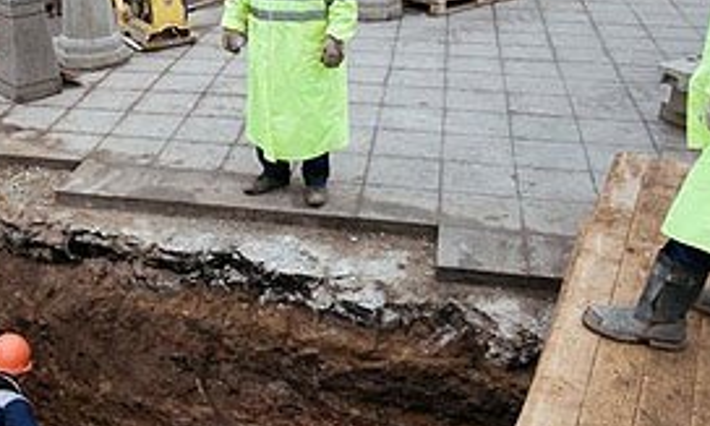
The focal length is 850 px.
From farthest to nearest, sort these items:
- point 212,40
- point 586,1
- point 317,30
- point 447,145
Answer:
point 586,1, point 212,40, point 447,145, point 317,30

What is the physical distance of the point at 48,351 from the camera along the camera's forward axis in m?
4.73

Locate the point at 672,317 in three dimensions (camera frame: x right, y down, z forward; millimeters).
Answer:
(1044, 347, 3175)

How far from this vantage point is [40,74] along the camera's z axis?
621 cm

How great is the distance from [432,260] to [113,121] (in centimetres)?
263

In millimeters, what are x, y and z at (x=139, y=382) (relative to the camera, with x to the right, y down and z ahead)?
(-1189, 939, 4626)

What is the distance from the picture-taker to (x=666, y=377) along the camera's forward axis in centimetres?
306

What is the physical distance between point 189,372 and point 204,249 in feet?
2.19

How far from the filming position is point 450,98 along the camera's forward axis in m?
6.53

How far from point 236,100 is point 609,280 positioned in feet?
11.5

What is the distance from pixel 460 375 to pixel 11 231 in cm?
262

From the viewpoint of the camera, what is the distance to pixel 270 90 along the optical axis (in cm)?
451

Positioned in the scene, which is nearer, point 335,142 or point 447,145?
point 335,142

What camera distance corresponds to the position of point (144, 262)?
4.58m

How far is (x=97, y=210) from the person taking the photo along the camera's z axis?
4.83 metres

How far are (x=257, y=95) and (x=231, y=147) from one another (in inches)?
40.0

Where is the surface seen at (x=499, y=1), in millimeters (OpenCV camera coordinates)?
(1455, -2207, 9239)

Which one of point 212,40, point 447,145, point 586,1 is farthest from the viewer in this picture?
point 586,1

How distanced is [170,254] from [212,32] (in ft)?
13.3

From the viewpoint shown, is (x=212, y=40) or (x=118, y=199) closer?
(x=118, y=199)

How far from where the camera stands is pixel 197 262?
178 inches

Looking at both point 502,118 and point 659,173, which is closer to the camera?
point 659,173

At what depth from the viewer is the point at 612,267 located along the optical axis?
146 inches
